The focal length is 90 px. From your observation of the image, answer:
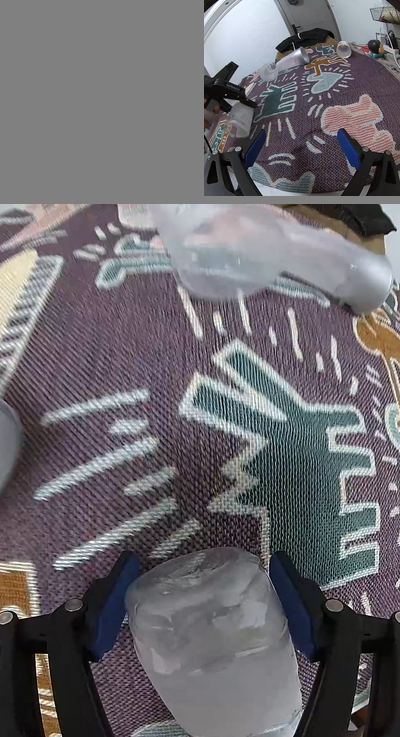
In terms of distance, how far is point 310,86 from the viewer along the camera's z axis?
254 mm

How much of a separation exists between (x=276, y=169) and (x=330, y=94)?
0.18m

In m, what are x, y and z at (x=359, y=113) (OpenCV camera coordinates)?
(0.098, 0.025, 0.136)

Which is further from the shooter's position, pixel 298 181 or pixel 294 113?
pixel 294 113

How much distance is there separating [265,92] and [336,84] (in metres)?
0.25

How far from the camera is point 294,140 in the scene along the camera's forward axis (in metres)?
0.15

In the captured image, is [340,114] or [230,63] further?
[230,63]

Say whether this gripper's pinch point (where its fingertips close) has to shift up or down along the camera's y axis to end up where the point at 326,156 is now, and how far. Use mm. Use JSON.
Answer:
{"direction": "down", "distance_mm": 37}

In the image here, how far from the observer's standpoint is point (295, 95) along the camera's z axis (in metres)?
0.24

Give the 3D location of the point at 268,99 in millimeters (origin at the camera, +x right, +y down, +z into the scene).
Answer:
(-108, 3, 283)

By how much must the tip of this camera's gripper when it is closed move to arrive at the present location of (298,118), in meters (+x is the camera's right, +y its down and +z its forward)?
(-0.006, -0.004, 0.052)

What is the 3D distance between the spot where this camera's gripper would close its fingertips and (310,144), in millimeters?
32

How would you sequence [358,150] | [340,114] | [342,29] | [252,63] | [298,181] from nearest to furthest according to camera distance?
[358,150]
[298,181]
[340,114]
[342,29]
[252,63]

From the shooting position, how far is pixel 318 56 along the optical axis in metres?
0.44

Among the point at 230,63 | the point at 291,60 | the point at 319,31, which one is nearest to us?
the point at 230,63

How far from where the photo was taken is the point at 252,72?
6.046 ft

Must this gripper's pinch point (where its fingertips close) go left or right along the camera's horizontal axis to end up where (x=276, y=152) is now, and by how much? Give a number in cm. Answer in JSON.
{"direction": "left", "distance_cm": 4.4}

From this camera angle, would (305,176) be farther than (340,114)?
No

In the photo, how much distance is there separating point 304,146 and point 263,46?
1.91 m

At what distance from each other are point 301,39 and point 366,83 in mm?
666

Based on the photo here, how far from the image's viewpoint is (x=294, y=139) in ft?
0.49

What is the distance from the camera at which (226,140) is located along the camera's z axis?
20.0 cm

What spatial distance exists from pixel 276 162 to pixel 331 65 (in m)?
0.34

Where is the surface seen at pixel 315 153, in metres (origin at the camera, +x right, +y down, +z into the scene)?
(0.020, 0.080, 0.116)

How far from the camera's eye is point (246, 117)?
7.72 inches

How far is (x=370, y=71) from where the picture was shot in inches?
8.17

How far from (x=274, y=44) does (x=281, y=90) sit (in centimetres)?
164.2
